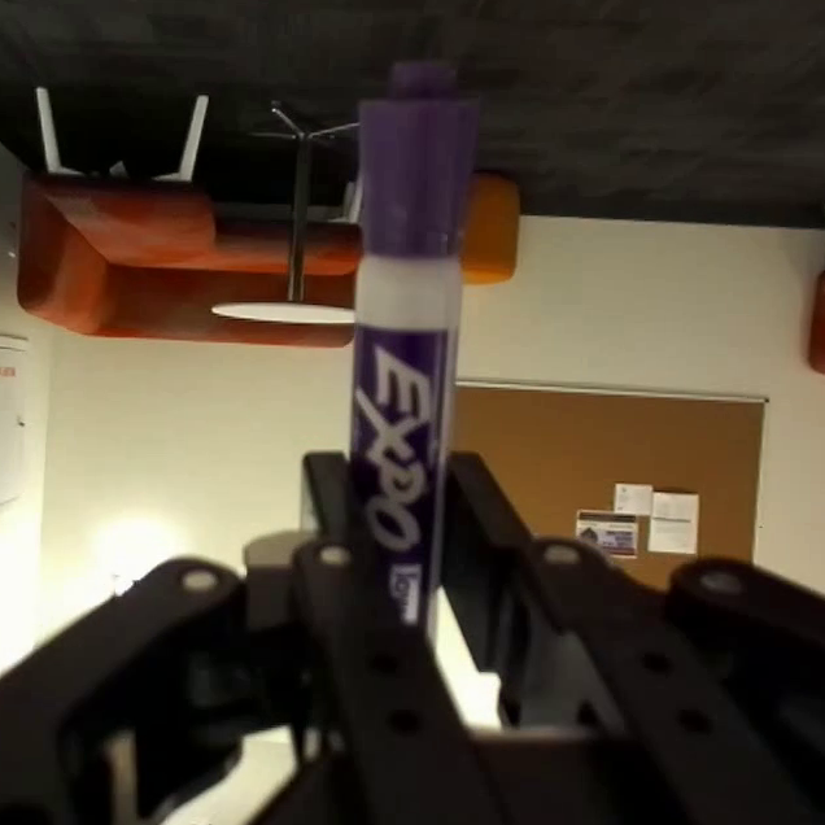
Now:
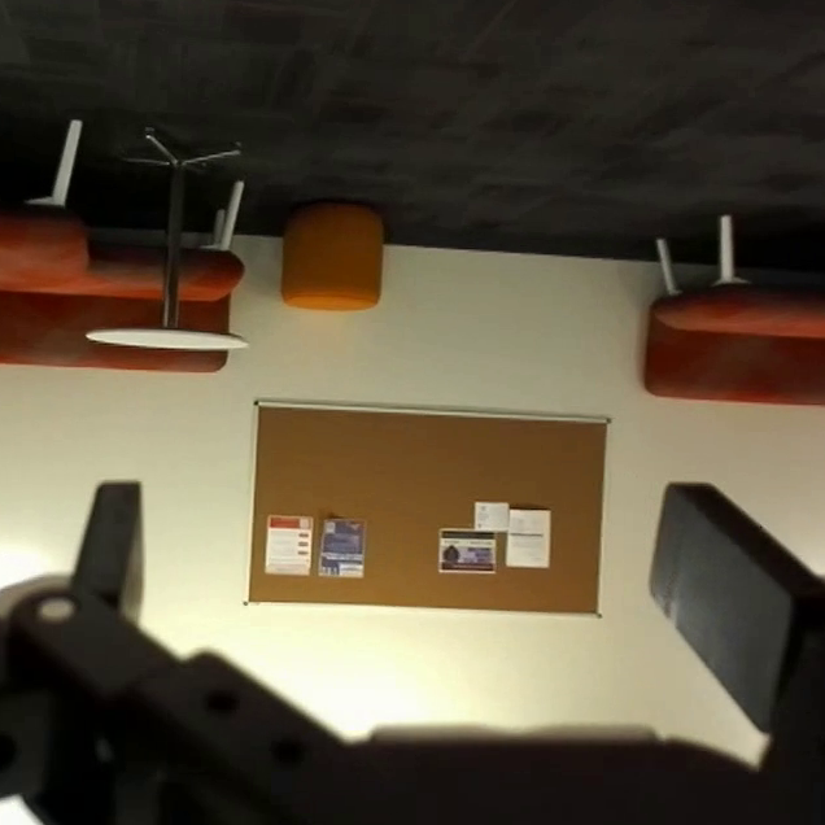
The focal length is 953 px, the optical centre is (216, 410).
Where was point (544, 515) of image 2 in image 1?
[691, 499]
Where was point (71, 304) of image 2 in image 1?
[199, 279]
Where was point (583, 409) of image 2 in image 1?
[737, 387]
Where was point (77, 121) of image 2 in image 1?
[203, 96]
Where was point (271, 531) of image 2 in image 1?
hidden
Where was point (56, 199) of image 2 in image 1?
[183, 174]
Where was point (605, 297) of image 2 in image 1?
[765, 268]
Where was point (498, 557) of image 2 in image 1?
[640, 541]
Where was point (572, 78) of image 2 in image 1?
[723, 32]
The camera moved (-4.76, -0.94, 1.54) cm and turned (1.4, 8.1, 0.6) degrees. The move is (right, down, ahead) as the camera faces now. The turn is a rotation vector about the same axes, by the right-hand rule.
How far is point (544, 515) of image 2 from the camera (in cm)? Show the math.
Match in image 1: (691, 499)
Lens distortion: small
Corrected for the turn = (691, 499) rotated by (-1.4, -8.1, -0.6) degrees = (535, 513)
Shift in x = 535 − 544 = -9 px, too small to triangulate
Estimated depth ≈ 474.3 cm
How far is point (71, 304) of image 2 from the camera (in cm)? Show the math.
Match in image 1: (199, 279)
Lens distortion: small
Corrected for the turn = (199, 279) rotated by (-1.4, -8.1, -0.6) degrees = (62, 302)
Shift in x = 62 − 71 = -9 px, too small to triangulate
Estimated depth ≈ 436.7 cm
